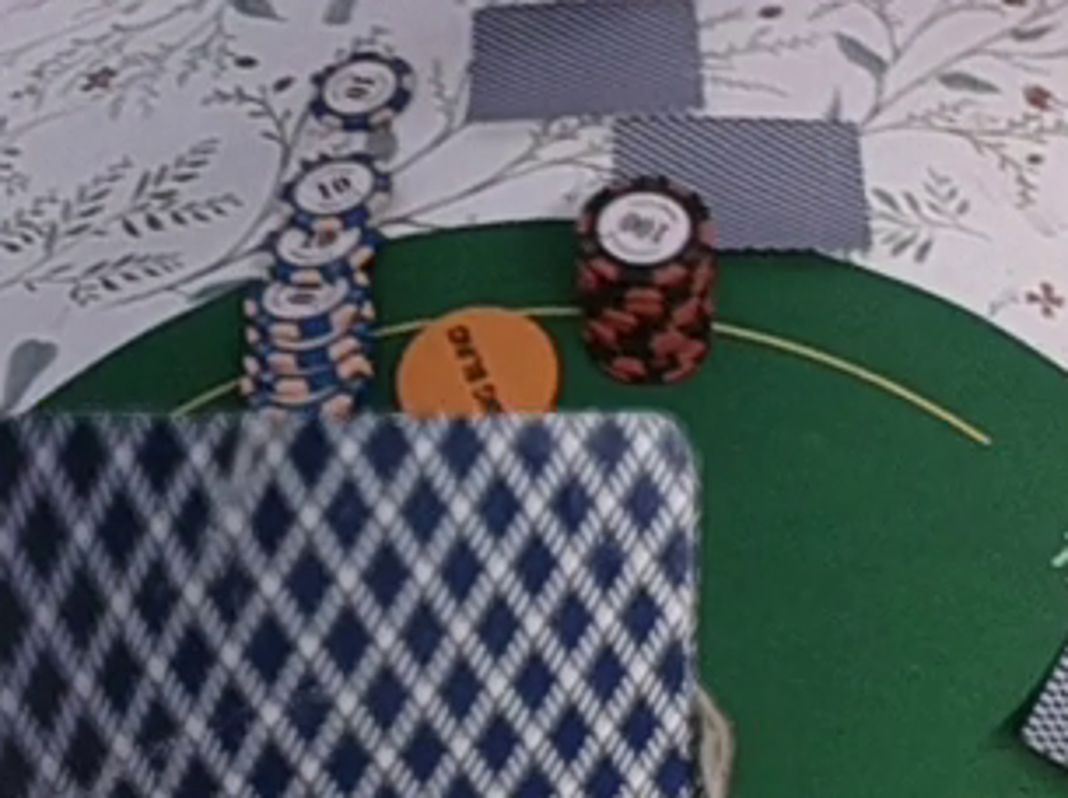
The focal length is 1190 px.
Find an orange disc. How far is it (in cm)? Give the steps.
Location: (477, 362)
Edge pixels: (400, 362), (558, 362)
Size in pixels = 558 - 400 = 158 px
Actual size ≈ 4.8 cm
Depth = focal length × actual size / size in pixels = 1190 × 4.8 / 158 = 36.2 cm
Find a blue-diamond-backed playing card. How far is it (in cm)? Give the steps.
Location: (548, 57)
Edge pixels: (474, 59), (698, 59)
Size in pixels = 698 - 474 = 224 px
Actual size ≈ 8.2 cm
Depth = focal length × actual size / size in pixels = 1190 × 8.2 / 224 = 43.6 cm
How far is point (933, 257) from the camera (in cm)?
34.4
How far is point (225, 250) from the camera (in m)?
0.410
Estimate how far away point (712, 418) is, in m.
0.333
